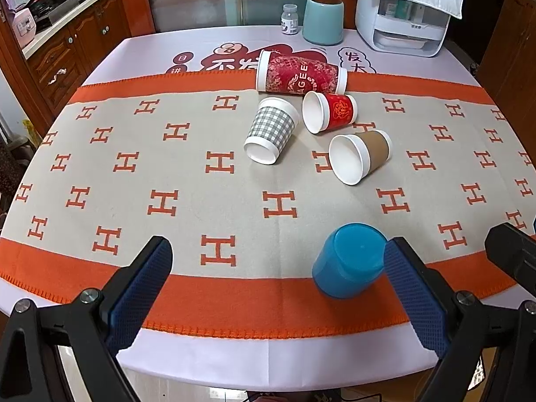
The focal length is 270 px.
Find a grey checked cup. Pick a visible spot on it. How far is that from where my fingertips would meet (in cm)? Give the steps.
Where the fingertips would meet: pixel (273, 235), depth: about 13.1 cm
Grey checked cup: pixel (271, 136), depth: about 38.8 cm
Ahead = object depth - fingertip depth = 38.8 - 13.1 = 25.7 cm
Right of the fingertips: about -0.5 cm
Down from the fingertips: about -7.7 cm
Distance = sqrt(ahead^2 + right^2 + down^2) = sqrt(25.7^2 + (-0.5)^2 + (-7.7)^2) = 26.8 cm
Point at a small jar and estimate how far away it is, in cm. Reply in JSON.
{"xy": [289, 19], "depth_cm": 68.7}
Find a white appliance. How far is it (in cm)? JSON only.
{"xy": [406, 4], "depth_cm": 56.9}
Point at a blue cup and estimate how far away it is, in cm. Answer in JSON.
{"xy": [349, 260], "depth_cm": 23.2}
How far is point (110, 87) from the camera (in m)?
0.573
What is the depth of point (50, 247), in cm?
31.3
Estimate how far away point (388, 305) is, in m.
0.285
